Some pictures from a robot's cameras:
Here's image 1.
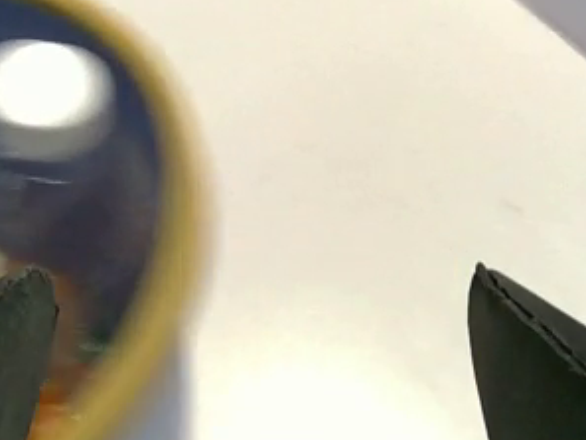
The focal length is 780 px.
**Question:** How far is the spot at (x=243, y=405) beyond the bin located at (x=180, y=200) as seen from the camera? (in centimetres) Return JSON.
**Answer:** {"value_cm": 24.3}

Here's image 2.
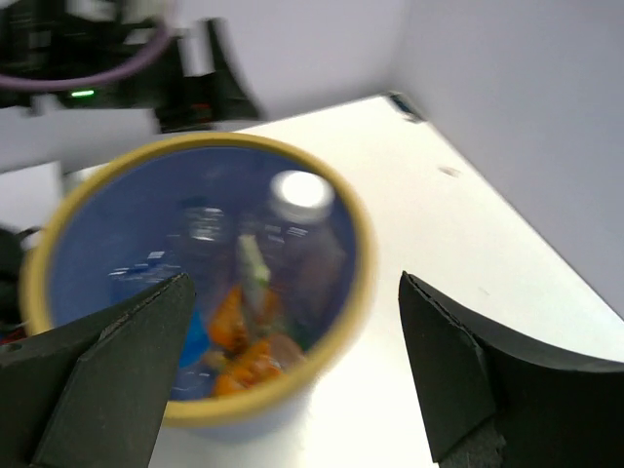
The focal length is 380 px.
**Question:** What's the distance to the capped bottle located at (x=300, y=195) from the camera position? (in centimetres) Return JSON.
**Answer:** {"value_cm": 29.1}

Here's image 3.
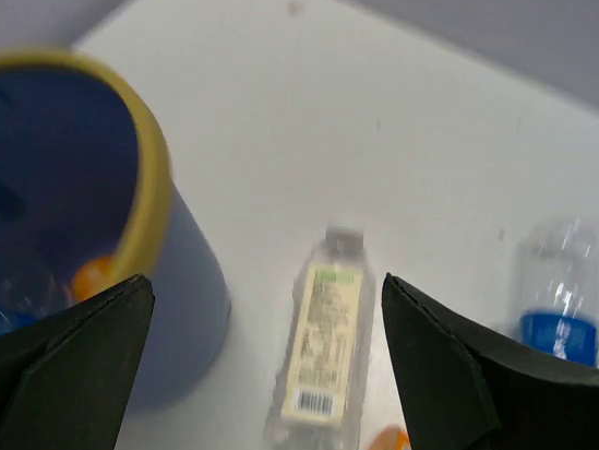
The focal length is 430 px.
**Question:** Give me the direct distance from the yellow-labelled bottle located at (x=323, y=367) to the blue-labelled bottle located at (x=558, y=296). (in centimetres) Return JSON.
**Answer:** {"value_cm": 27.0}

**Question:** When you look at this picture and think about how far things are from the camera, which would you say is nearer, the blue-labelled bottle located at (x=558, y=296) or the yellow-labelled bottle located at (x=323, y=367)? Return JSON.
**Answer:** {"value": "yellow-labelled bottle"}

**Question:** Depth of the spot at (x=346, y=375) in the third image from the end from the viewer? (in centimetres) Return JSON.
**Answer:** {"value_cm": 52.3}

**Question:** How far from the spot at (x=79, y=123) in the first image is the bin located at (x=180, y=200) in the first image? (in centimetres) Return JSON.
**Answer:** {"value_cm": 4.5}

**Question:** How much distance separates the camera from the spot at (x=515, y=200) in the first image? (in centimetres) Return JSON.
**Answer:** {"value_cm": 60.0}

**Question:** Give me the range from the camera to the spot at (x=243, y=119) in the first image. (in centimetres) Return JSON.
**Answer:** {"value_cm": 63.1}

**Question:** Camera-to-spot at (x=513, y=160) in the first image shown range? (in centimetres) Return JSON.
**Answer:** {"value_cm": 61.9}

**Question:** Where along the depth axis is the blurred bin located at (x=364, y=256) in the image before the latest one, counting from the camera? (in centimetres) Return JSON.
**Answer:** {"value_cm": 28.7}

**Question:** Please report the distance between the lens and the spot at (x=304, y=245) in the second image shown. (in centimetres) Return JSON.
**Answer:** {"value_cm": 30.9}

